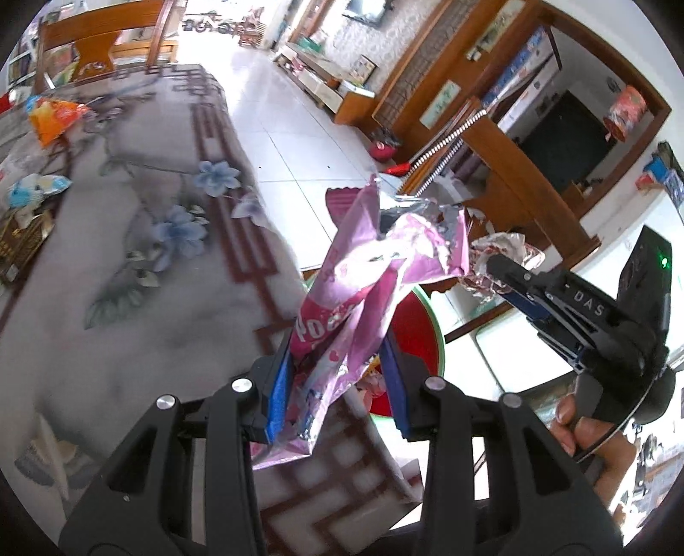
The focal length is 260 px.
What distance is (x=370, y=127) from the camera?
234.3 cm

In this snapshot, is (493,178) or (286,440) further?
(493,178)

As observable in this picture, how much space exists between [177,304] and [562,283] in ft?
0.87

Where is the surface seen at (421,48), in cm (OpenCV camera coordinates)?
(72.7, -196.0, 164.7)

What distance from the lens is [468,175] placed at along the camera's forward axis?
2.81m

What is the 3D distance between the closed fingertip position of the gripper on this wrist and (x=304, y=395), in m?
0.04

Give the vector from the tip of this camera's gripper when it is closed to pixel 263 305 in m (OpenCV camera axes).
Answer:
(-0.064, -0.004, 0.081)

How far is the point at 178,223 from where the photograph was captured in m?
0.21

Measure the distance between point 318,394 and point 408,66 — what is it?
2.63 meters

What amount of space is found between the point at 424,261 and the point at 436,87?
2401mm

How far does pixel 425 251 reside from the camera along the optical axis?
0.291ft

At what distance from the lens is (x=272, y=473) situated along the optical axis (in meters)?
0.14

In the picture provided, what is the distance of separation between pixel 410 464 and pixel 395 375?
191 millimetres

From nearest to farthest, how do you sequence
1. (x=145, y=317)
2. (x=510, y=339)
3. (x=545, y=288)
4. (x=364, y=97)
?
(x=545, y=288) < (x=145, y=317) < (x=510, y=339) < (x=364, y=97)

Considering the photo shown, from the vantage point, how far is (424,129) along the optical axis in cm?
196.5

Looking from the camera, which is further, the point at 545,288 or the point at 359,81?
the point at 359,81

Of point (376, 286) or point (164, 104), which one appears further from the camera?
point (164, 104)

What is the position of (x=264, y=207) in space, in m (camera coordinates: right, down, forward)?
(-0.082, -0.067, 0.275)

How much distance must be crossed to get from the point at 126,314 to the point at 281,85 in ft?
10.31

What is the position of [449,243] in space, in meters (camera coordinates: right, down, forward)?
(0.040, -0.009, 0.090)

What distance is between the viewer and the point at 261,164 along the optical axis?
1.50m

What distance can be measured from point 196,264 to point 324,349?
164mm

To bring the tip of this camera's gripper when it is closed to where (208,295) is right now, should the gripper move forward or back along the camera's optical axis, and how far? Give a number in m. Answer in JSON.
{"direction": "forward", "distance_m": 0.064}

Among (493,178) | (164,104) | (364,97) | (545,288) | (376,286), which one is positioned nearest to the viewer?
(376,286)

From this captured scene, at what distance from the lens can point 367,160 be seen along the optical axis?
207.9 cm

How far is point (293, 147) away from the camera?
174.5cm

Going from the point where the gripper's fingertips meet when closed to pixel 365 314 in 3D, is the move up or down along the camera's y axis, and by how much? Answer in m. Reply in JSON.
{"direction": "up", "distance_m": 0.019}
